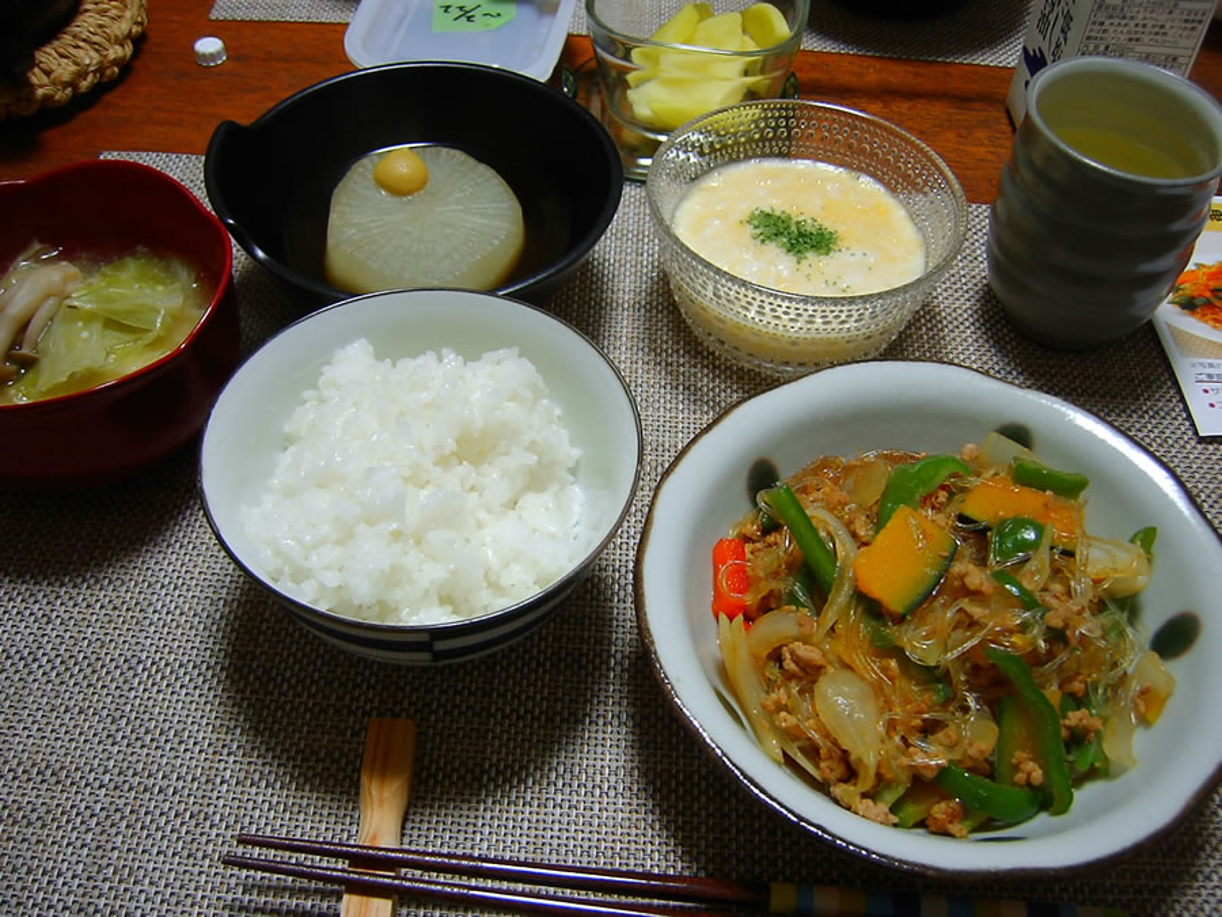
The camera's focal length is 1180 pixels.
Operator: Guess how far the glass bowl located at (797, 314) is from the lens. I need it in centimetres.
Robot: Its depth is about 36.3 centimetres.
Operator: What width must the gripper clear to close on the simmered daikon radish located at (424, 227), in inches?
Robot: Roughly 2.5 inches.
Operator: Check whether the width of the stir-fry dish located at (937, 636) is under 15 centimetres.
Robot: yes
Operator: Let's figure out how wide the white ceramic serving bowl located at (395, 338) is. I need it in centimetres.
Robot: I'd put it at 12.3 centimetres.
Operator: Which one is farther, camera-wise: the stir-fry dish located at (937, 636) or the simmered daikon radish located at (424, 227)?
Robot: The simmered daikon radish is farther.
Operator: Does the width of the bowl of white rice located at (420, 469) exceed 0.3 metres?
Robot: no
